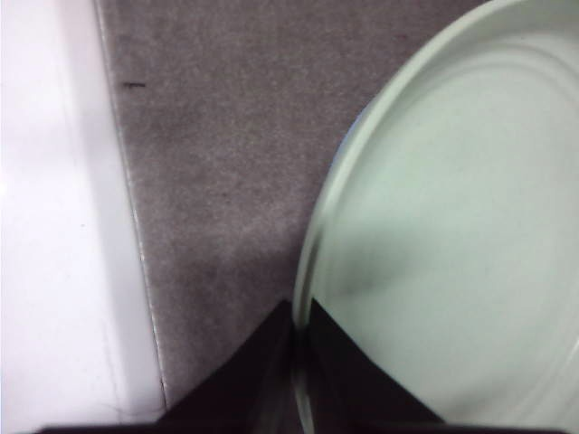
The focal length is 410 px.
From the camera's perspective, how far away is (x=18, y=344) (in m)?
0.146

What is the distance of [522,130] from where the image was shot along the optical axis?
15.8cm

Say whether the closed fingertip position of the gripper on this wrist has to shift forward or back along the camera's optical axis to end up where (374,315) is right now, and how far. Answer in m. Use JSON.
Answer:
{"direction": "forward", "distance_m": 0.025}

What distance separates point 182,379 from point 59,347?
0.156 ft

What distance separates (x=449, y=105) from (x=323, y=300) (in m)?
0.079

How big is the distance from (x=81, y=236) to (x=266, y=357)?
105mm

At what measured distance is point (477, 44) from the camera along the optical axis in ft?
0.429

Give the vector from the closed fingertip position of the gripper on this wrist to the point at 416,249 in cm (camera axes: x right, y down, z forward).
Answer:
(4.3, -1.7, 2.8)

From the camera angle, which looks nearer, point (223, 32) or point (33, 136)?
point (33, 136)

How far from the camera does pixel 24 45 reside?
152 mm

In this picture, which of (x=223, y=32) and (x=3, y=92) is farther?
(x=223, y=32)

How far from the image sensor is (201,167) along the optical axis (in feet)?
0.572

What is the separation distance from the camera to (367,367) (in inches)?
3.23

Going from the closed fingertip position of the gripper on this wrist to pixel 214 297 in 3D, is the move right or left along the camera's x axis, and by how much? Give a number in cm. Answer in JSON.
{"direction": "left", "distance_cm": 3.6}

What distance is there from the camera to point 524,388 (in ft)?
0.589

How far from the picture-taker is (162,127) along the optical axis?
0.169 m

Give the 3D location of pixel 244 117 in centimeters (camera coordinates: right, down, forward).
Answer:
(-2.3, -4.4, 18.2)

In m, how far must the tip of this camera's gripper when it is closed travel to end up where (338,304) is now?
0.021

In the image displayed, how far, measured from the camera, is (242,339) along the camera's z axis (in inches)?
7.01

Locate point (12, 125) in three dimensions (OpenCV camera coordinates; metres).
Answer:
(-0.104, -0.033, 0.149)

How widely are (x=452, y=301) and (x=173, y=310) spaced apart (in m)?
0.113

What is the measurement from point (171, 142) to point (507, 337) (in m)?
0.166

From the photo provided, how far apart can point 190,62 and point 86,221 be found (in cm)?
7.8

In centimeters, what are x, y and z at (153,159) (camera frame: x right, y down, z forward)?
(-5.9, -2.3, 16.7)

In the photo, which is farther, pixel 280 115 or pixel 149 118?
pixel 280 115
